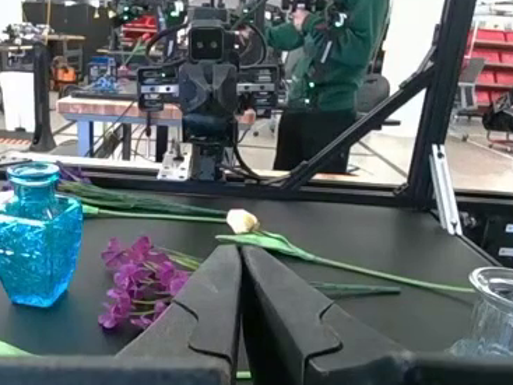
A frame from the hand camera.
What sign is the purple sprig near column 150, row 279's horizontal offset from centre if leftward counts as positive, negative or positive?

positive

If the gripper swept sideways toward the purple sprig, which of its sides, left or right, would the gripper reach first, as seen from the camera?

right

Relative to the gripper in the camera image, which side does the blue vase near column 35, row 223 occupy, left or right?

left

